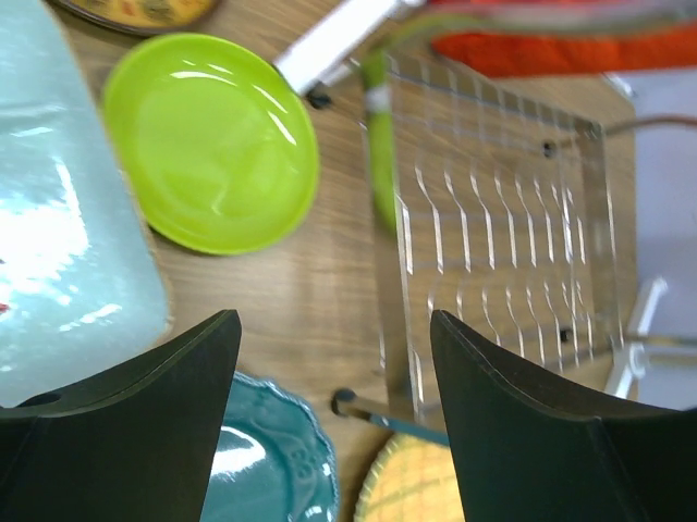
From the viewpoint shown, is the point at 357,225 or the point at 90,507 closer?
the point at 90,507

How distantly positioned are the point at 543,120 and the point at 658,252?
0.439m

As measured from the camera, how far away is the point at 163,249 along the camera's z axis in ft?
0.922

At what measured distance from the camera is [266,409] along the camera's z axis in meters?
0.297

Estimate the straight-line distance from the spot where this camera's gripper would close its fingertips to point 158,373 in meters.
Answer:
0.069

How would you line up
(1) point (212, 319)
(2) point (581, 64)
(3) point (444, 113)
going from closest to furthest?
(1) point (212, 319) < (2) point (581, 64) < (3) point (444, 113)

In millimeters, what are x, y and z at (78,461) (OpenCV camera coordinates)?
(-41, 29, 63)

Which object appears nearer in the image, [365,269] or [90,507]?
[90,507]

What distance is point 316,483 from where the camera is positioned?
0.317 metres

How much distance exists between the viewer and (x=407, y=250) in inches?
16.12

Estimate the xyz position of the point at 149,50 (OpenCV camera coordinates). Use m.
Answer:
(-0.127, -0.136, 0.267)

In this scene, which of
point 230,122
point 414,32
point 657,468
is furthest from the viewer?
point 230,122

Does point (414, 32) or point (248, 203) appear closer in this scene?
point (414, 32)

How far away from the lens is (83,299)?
0.784ft

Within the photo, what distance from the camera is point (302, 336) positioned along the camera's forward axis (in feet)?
1.117

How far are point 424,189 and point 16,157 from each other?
1.073 ft

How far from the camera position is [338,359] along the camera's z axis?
35.9cm

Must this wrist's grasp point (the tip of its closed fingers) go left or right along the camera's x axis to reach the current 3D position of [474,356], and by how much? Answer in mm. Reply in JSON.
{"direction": "right", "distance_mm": 35}

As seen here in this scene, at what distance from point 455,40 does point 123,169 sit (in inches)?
12.96

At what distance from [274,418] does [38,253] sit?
17.8 cm

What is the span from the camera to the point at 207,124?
0.977ft

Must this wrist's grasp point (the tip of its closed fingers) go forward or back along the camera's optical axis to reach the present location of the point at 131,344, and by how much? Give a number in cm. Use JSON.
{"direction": "forward", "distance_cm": 9.9}

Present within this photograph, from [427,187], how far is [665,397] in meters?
0.649

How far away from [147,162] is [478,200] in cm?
35.2

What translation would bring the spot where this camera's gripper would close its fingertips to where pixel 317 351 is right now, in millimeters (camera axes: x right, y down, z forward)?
(-21, 51, 199)

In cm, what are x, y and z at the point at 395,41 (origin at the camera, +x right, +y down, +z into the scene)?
(2.9, -14.6, 27.6)

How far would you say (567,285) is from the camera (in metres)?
0.597
